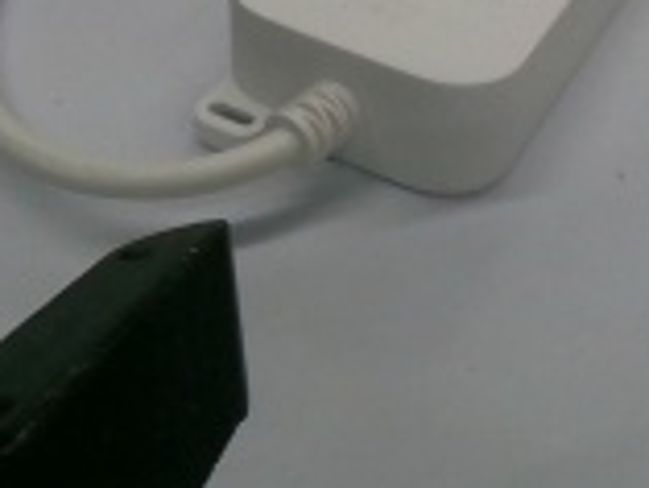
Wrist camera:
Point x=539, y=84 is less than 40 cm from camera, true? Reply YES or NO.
YES.
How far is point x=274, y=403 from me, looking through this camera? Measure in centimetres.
16.3 cm.
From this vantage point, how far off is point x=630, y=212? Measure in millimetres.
192 mm.
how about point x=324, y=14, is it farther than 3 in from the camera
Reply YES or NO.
YES.
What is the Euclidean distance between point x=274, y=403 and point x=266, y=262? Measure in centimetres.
3.2 cm.
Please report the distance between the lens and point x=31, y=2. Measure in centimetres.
24.1 cm.
